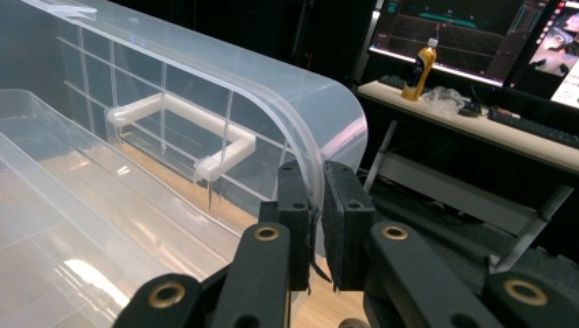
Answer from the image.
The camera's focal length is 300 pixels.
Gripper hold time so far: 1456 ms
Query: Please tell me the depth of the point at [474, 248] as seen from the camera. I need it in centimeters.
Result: 163.2 cm.
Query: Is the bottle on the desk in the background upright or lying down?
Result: upright
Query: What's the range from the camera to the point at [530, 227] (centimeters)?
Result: 132.2 cm.
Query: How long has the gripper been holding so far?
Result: The gripper has been holding for 1456 ms so far.
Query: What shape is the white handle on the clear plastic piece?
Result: U-shaped, like a squared bracket
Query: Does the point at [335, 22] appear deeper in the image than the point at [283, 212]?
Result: Yes.
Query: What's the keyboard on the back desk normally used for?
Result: typing on a computer
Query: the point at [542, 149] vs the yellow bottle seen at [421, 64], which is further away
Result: The yellow bottle seen at [421, 64].
